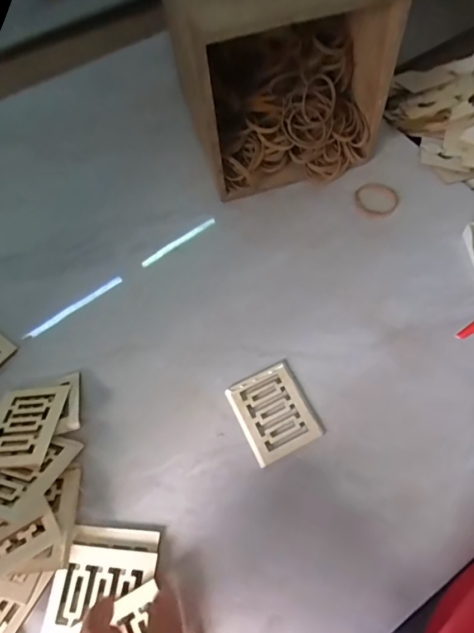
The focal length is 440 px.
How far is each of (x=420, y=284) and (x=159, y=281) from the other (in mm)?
292

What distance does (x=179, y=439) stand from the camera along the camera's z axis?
417 mm

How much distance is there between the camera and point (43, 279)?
533 mm

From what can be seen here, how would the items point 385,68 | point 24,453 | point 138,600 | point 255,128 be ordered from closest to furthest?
point 138,600
point 24,453
point 385,68
point 255,128

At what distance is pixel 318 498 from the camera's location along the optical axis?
385mm

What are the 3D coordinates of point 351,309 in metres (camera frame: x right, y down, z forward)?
(0.123, -0.008, 0.464)

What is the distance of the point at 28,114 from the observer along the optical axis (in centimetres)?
72.3

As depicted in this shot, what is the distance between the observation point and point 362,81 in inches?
20.05

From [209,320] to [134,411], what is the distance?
0.391ft

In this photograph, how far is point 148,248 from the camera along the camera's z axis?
0.529 metres

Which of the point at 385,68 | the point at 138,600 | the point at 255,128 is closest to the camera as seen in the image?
the point at 138,600

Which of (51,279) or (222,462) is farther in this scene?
(51,279)

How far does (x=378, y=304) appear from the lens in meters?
0.467

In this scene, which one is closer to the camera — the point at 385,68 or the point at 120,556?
the point at 120,556

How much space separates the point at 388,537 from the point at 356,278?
0.258 m

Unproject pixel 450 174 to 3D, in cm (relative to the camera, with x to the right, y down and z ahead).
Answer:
(26.9, -17.8, 53.5)

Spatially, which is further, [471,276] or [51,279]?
[51,279]

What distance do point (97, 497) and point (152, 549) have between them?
0.069 meters

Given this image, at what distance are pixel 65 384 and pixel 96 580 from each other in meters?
0.175

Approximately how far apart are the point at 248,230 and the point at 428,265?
0.686ft

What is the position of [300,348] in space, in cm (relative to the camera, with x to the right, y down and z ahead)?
(6.6, 3.2, 44.8)

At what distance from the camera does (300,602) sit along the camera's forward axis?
1.166ft

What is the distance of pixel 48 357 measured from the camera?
46.5 cm
